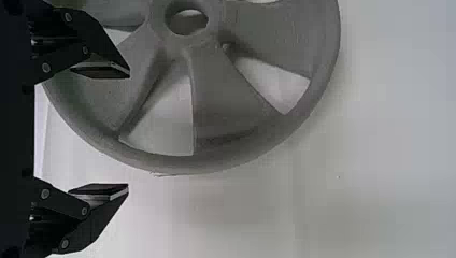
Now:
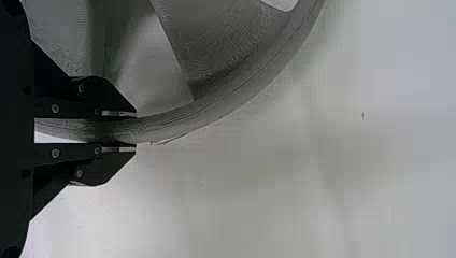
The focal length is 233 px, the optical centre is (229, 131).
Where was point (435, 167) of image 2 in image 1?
[397, 234]
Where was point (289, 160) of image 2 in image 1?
[271, 202]
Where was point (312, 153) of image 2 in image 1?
[291, 199]
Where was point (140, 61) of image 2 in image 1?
[171, 102]
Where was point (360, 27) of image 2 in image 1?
[347, 106]
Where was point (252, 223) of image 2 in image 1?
[231, 248]
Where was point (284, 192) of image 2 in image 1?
[262, 228]
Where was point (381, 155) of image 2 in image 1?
[350, 213]
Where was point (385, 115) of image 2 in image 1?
[358, 180]
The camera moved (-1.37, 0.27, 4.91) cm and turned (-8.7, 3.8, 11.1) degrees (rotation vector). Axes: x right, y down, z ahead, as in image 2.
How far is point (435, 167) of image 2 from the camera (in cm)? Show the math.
In image 1: (397, 234)
Lens distortion: small
With the camera's turn undone = (397, 234) rotated by (8.7, -3.8, -11.1) degrees = (380, 162)
Disparity in x = 380 - 435 = -55 px
Pixels from centre = 380 - 229 = 151 px
Depth = (focal length * move right - pixels from centre * move ahead) / disparity = (233 * (-1.37) - 151 * 4.91) / (-55) = (-319.21 - 741.41) / (-55) = -1060.62 / (-55) = 19.3 cm
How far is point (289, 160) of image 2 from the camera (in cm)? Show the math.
In image 1: (271, 202)
Lens distortion: small
With the camera's turn undone = (271, 202) rotated by (8.7, -3.8, -11.1) degrees = (263, 157)
Disparity in x = 263 - 289 = -26 px
Pixels from centre = 263 - 229 = 34 px
Depth = (focal length * move right - pixels from centre * move ahead) / disparity = (233 * (-1.37) - 34 * 4.91) / (-26) = (-319.21 - 166.94) / (-26) = -486.15 / (-26) = 18.7 cm
